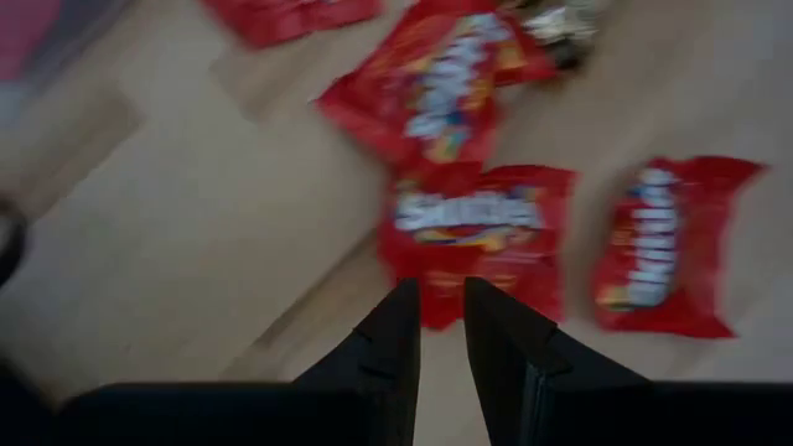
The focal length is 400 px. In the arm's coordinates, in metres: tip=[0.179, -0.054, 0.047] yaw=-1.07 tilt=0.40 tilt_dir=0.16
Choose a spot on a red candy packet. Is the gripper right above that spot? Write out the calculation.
Red candy packet: at (659, 266)
Spot straight below the gripper: (405, 276)
Offset right in the picture ≈ 0.096 m
Offset up in the picture ≈ 0.004 m
Picture right, in the arm's axes = (cos(yaw), sin(yaw)) = (cos(-1.07), sin(-1.07)) = (0.480, -0.877)
Picture up, in the arm's axes = (-sin(yaw), cos(yaw)) = (0.877, 0.480)
Move = offset right · picture right + offset up · picture up = 0.096 · (0.480, -0.877) + 0.004 · (0.877, 0.480) = (0.050, -0.082) m
New position = tip + move = (0.179, -0.054) + (0.050, -0.082) = (0.229, -0.136) m
Length of the move = √(0.050² + (-0.082)²) = 0.096 m
Lined up (within 0.02 m)? 0.096 ≥ 0.02, so no
